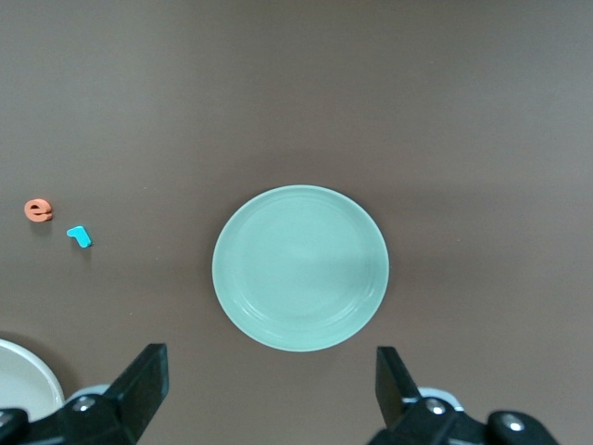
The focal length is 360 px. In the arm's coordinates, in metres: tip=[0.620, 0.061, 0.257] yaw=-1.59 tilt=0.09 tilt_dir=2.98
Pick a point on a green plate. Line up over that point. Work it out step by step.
Green plate: pixel (301, 261)
Going straight down, the gripper lands at: (289, 231)
Offset right in the picture ≈ 0.014 m
Offset up in the picture ≈ -0.038 m
Picture right, in the arm's axes = (cos(yaw), sin(yaw)) = (cos(-1.59), sin(-1.59)) = (-0.019, -1.000)
Picture up, in the arm's axes = (-sin(yaw), cos(yaw)) = (1.000, -0.019)
Move = offset right · picture right + offset up · picture up = 0.014 · (-0.019, -1.000) + (-0.038) · (1.000, -0.019) = (-0.038, -0.013) m
Goal = tip + move = (0.620, 0.061) + (-0.038, -0.013) = (0.582, 0.048) m
Distance to move = √((-0.038)² + (-0.013)²) = 0.040 m
Lined up before moving (within 0.02 m)? 0.040 ≥ 0.02, so no
